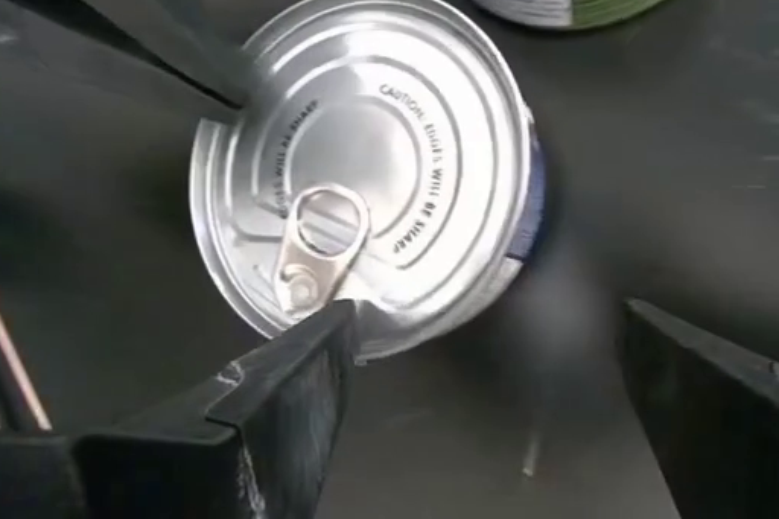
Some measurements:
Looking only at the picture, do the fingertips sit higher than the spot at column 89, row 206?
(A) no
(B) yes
A
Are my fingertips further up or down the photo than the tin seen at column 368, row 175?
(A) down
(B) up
A
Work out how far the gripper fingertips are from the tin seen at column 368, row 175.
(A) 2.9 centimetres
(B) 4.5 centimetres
B
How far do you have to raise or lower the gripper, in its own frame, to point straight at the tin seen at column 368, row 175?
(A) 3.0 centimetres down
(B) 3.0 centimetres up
B
